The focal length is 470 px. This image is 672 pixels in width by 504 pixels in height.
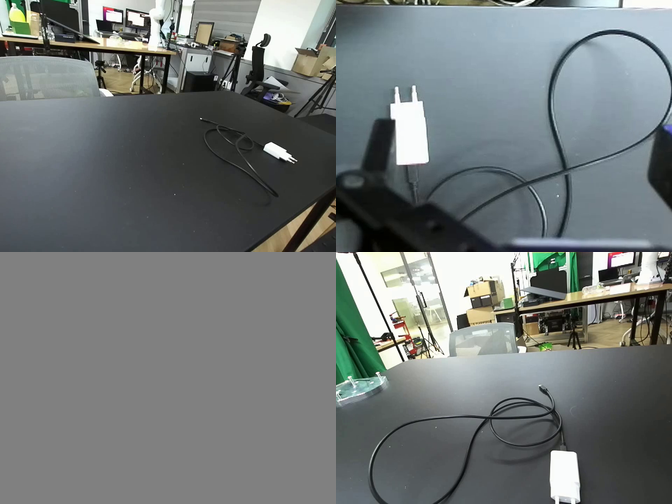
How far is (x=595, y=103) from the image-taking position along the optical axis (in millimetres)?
556

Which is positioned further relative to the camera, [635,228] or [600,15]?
[635,228]

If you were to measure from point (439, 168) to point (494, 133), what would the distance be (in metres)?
0.074

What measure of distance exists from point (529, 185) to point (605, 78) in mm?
148

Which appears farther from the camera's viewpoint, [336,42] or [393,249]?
[336,42]

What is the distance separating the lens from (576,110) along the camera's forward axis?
1.819 feet

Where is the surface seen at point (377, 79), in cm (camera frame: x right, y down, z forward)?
(-14.1, -5.1, 51.6)

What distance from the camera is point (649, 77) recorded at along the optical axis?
56.1cm

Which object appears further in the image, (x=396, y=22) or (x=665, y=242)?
(x=665, y=242)

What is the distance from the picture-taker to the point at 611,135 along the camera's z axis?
0.564m

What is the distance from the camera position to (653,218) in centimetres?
58.5

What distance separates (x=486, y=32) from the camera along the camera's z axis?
526 millimetres

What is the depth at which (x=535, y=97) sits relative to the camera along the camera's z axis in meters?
0.545

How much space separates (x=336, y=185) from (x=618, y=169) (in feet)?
1.611

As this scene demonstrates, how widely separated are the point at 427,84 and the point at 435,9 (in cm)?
8.4

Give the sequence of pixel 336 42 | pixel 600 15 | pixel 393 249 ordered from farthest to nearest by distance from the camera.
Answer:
pixel 600 15, pixel 336 42, pixel 393 249

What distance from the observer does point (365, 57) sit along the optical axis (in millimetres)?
511

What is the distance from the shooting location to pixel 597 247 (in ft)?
0.336

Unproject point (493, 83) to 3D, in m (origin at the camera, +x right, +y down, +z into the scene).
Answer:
(-0.012, -0.049, 0.536)

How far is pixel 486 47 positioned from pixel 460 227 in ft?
1.472

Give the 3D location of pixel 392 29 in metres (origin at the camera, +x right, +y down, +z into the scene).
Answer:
(-0.124, -0.107, 0.510)

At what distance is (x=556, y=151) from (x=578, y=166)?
0.150 feet

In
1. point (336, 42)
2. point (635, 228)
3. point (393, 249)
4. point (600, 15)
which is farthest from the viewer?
point (635, 228)
